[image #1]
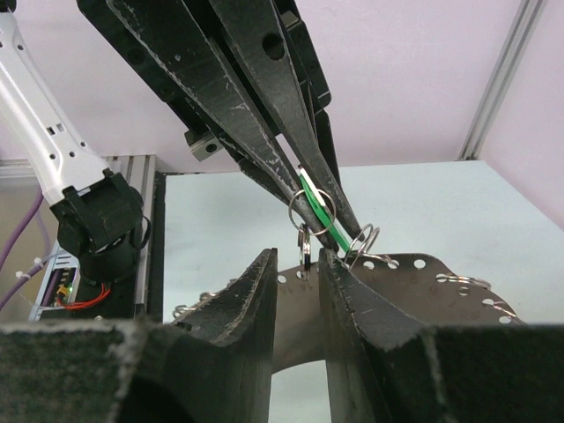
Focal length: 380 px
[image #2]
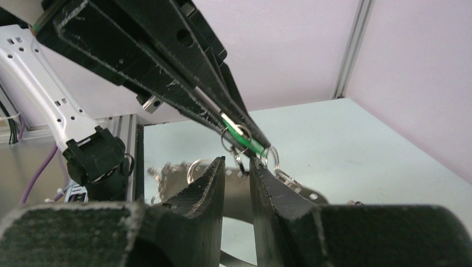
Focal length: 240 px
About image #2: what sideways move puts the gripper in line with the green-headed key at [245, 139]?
right: 5 millimetres
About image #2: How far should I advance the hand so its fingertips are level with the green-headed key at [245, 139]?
approx. 9 millimetres
